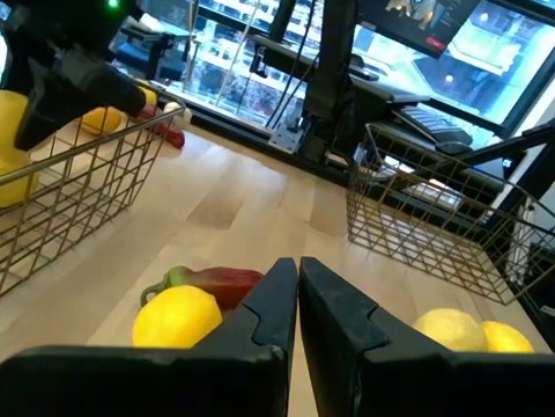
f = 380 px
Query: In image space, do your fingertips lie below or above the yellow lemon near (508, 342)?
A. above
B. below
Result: A.
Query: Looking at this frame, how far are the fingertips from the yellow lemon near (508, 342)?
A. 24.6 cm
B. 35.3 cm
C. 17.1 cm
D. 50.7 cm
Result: B.
